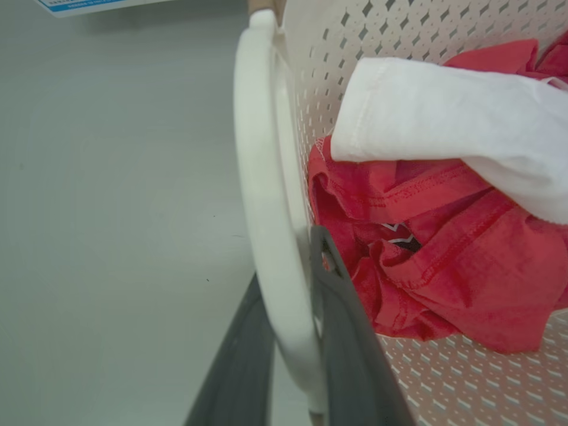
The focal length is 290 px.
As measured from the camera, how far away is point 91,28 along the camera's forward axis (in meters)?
0.27

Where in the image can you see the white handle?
[262,178]

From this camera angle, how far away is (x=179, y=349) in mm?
242

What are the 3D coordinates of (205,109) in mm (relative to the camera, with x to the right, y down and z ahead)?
(-72, -95, 271)

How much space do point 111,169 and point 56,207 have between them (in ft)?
0.21

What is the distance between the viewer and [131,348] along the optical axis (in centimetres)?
24.9

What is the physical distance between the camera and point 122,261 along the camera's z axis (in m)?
0.26

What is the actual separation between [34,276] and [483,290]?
1.173 ft

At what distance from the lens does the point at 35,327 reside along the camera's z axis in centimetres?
25.9

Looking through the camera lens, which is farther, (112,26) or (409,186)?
(112,26)

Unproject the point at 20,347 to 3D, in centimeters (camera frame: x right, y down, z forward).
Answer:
(-24.1, 12.2, 25.7)

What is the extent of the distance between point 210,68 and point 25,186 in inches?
8.03

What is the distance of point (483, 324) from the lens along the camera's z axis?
0.519 ft

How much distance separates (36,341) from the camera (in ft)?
0.84

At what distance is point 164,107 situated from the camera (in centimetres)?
27.2

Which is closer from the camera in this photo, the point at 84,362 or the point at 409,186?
the point at 409,186

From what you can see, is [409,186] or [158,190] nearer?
[409,186]

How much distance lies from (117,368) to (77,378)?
0.04m
